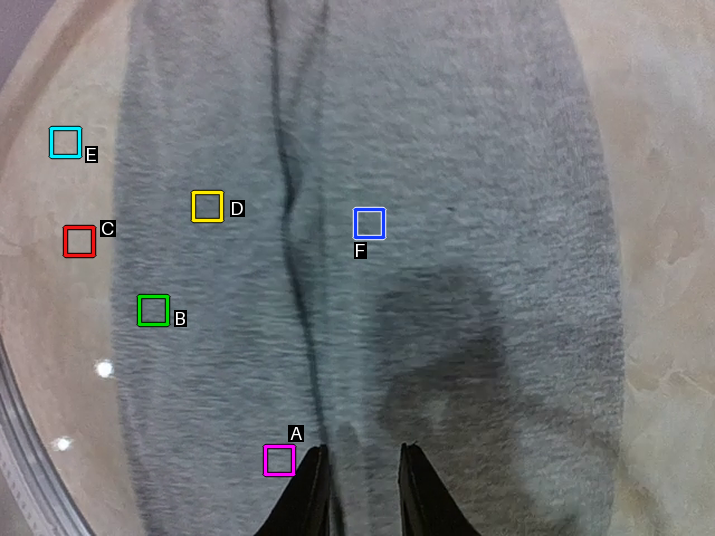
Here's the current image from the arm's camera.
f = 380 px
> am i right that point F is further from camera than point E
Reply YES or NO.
NO.
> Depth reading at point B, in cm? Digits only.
15.6
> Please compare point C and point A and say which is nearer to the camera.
point A
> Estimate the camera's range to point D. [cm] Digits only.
14.9
